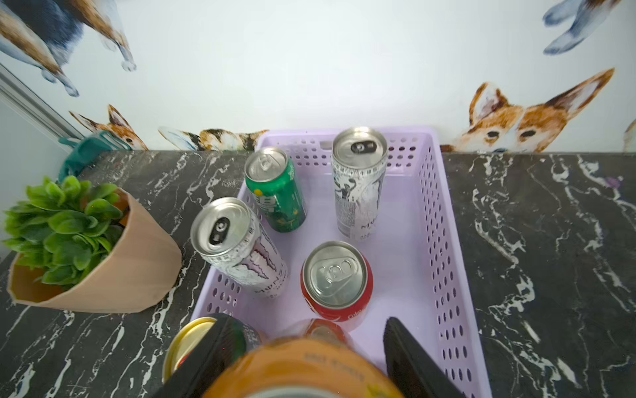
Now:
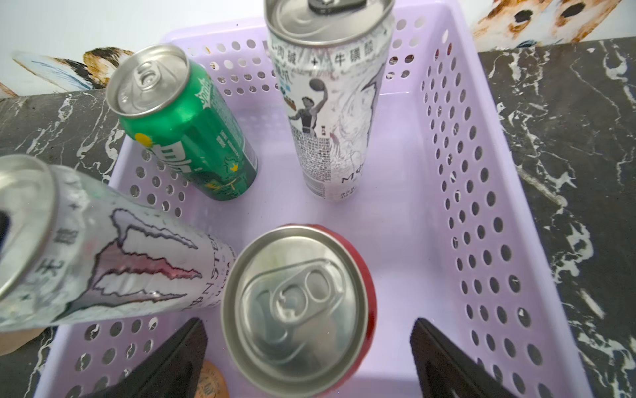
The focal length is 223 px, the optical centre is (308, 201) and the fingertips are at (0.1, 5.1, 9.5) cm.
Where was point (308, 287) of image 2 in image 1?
[342, 267]
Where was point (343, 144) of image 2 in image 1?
[363, 206]
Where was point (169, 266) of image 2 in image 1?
[268, 257]
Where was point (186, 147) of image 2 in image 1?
[277, 198]
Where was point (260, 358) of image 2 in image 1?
[318, 293]
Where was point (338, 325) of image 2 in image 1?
[354, 284]
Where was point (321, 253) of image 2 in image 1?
[348, 254]
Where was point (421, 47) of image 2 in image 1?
[417, 151]
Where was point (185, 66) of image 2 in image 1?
[284, 159]
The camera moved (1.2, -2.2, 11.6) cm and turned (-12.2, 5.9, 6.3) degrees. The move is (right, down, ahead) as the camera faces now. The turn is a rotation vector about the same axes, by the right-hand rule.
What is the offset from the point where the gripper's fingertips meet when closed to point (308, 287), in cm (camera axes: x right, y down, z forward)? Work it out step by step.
Match in image 1: (342, 267)
Lens distortion: small
With the camera's turn undone = (342, 267) rotated by (12.2, -5.9, -6.3) degrees = (322, 215)
Disparity in y = 215 - 287 = -72 px
Pixels from centre = 215 - 201 = 14 px
Depth = (focal length * move down - pixels from centre * move ahead) / disparity = (223 * (-2.2) - 14 * 11.6) / (-72) = (-490.6 - 162.4) / (-72) = -653 / (-72) = 9.1 cm
Right of the camera: about 0.0 cm
Down from the camera: about 3.3 cm
From the fingertips = (right, down, depth) - fingertips = (0.0, 3.3, 9.1) - (0.1, 5.1, 9.5) = (-0.1, -1.8, -0.4) cm
Would the fingertips close on that exact spot? no
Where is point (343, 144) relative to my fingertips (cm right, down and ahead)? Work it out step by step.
Match in image 1: (363, 206)
Lens distortion: small, but non-square pixels can throw off triangulation
Estimated depth: about 13.3 cm
Right of the camera: about 2.1 cm
Down from the camera: about -3.2 cm
From the fingertips = (right, down, depth) - fingertips = (2.1, -3.2, 13.3) - (0.1, 5.1, 9.5) = (2.0, -8.3, 3.8) cm
Would the fingertips close on that exact spot? no
